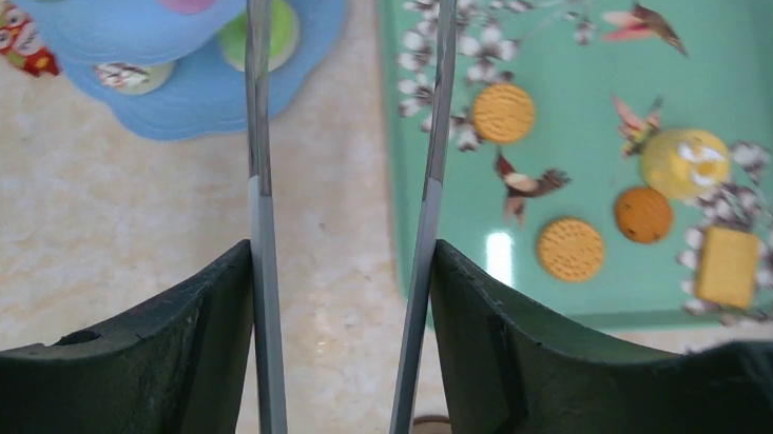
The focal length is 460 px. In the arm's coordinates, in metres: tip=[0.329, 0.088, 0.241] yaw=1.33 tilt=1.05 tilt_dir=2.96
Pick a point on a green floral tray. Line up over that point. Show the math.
Green floral tray: pixel (733, 34)
Where the gripper would land: (378, 258)
Error right in the image: about 0.288 m
Error up in the image: about 0.176 m
Image right, in the arm's axes = (cos(yaw), sin(yaw)) = (cos(1.33), sin(1.33)) = (0.238, 0.971)
Image up, in the arm's axes = (-sin(yaw), cos(yaw)) = (-0.971, 0.238)
Move = error right * image right + error up * image up = 0.288 * (0.238, 0.971) + 0.176 * (-0.971, 0.238) = (-0.102, 0.322) m
Target = tip + move = (0.329, 0.088) + (-0.102, 0.322) = (0.227, 0.410) m
Length of the move = sqrt((-0.102)^2 + 0.322^2) = 0.338 m
Lined up to begin with (within 0.02 m)? 0.338 >= 0.02, so no
